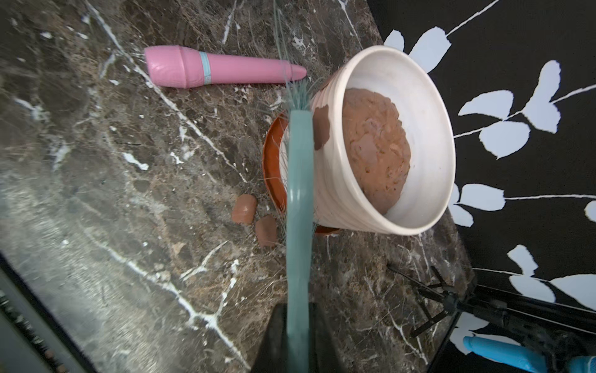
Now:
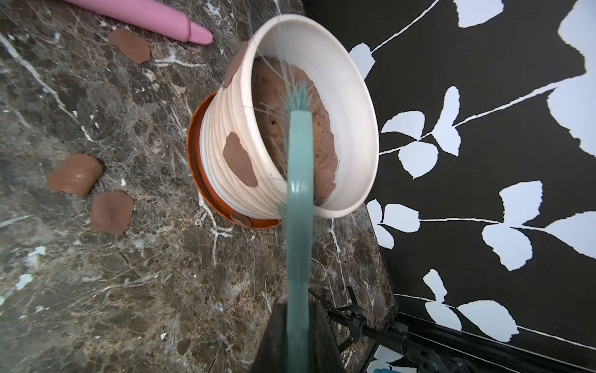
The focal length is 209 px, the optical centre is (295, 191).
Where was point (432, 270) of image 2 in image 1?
[519, 246]
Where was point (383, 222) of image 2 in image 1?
[460, 202]
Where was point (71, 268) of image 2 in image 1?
[252, 271]
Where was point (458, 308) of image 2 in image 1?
[551, 281]
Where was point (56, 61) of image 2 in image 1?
[218, 130]
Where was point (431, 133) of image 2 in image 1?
[521, 112]
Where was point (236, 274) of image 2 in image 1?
[344, 265]
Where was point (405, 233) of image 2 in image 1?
[487, 211]
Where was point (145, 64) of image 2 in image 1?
[264, 112]
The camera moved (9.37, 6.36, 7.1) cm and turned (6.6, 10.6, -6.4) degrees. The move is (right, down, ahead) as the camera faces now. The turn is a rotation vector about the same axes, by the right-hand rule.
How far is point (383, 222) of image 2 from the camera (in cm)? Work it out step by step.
In image 1: (460, 202)
Lens distortion: small
With the camera's turn undone = (460, 202) rotated by (-6.6, -10.6, 6.4) degrees = (404, 238)
Shift in x = 404 − 383 = 21 px
Pixels from centre = 404 − 295 = 109 px
Depth = (focal length × move right − pixels from centre × move ahead) / shift = (209 × 9.37 − 109 × 7.1) / 21 = (1958.33 − 773.9) / 21 = 1184.43 / 21 = 56.4 cm
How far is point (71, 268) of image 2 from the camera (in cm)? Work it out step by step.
In image 1: (252, 271)
Lens distortion: small
With the camera's turn undone = (252, 271) rotated by (-6.6, -10.6, 6.4) degrees = (195, 298)
Shift in x = 195 − 71 = 124 px
Pixels from centre = 195 − 295 = -100 px
Depth = (focal length × move right − pixels from centre × move ahead) / shift = (209 × 9.37 − (-100) × 7.1) / 124 = (1958.33 − (-710)) / 124 = 2668.33 / 124 = 21.5 cm
